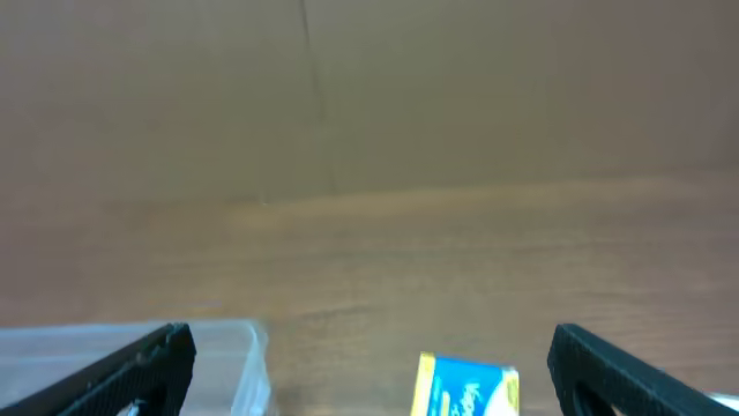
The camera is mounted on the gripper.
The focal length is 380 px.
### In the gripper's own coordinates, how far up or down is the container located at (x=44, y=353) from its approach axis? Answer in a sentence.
For the arm to point straight at the container located at (x=44, y=353), its up/down shift in the tool frame is 19.1 cm down.

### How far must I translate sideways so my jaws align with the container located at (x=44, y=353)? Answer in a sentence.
Measured sideways from the fingers, the position of the container located at (x=44, y=353) is 29.5 cm left.

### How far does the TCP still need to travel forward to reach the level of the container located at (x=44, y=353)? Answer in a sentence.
The remaining forward travel before the fingers are even with the container located at (x=44, y=353) is 17.9 cm.

